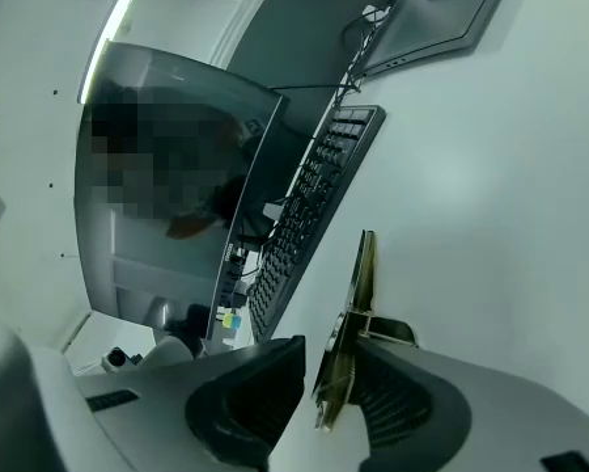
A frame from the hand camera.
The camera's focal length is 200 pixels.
[request] I'd like to know how much farther the monitor seen at column 169, row 206 is than point column 364, row 248 from where the camera is. Answer in m.
[reply] Around 0.209 m deeper.
[request] Would point column 492, row 308 be more than 0.03 m from the camera in this shot?
[reply] yes
[request] Tell me the distance from the viewpoint to point column 253, row 234. Answer in m.
[reply] I'd say 0.547 m.
[request] depth from camera for point column 322, row 60
Answer in m.
[reply] About 0.355 m.
